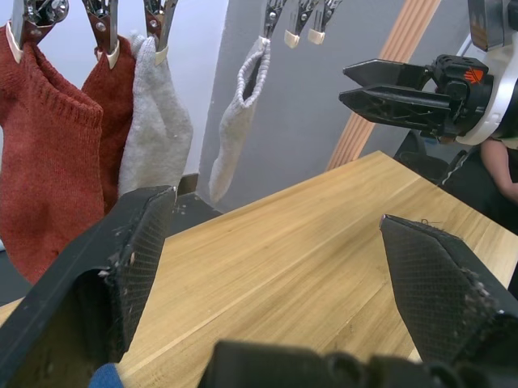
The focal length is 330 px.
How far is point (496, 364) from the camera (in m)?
0.063
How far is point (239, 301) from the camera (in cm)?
29.6
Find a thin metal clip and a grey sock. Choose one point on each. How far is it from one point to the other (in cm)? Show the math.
Thin metal clip: pixel (159, 15), depth ≈ 21.6 cm
Grey sock: pixel (236, 121), depth ≈ 28.3 cm
Gap across the image ≈ 7.4 cm
Depth gap = 28.3 - 21.6 = 6.7 cm
Total distance = √(gap across the image² + depth gap²) = √(7.4² + 6.7²) = 10.0 cm
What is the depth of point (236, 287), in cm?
31.0
